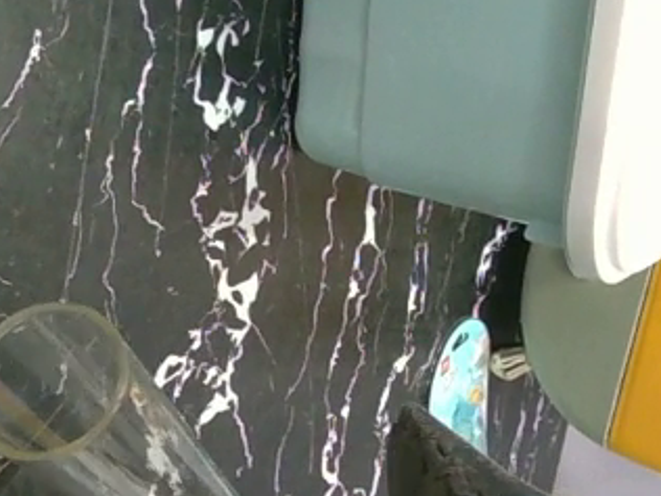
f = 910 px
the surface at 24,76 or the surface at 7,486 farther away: The surface at 24,76
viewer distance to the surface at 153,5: 321 millimetres
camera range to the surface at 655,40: 296 millimetres
